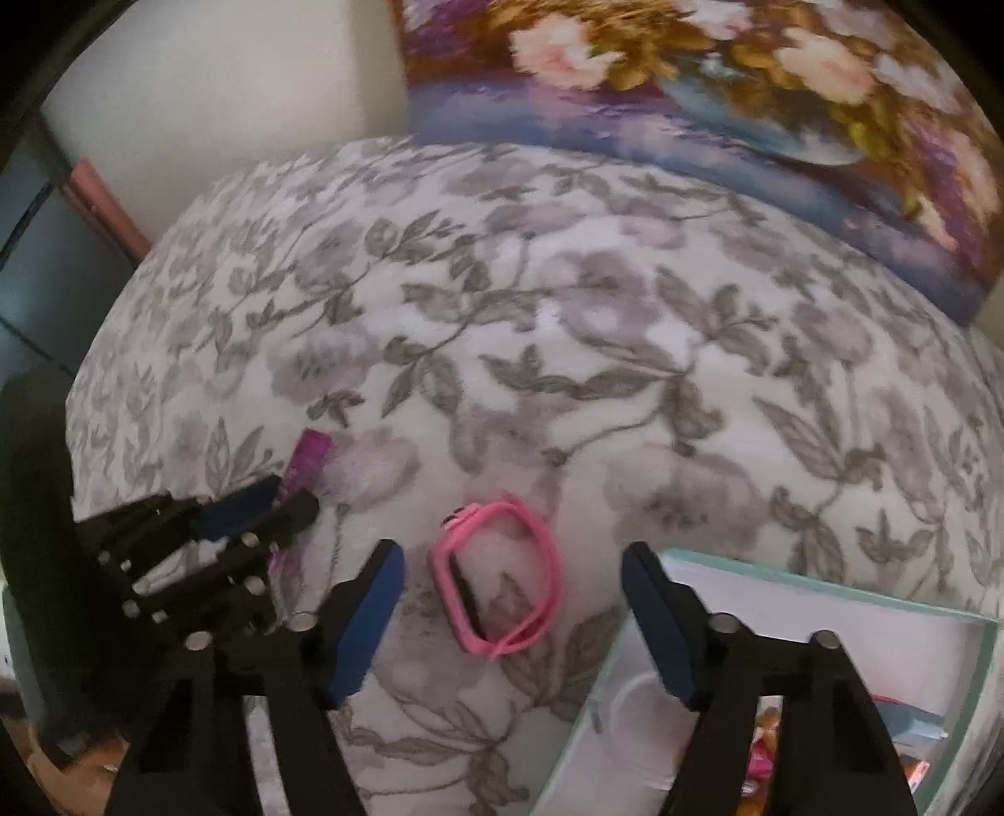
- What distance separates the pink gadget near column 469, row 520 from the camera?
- Maybe 6.0in.
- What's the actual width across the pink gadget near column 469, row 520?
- Best guess: 1.9in.
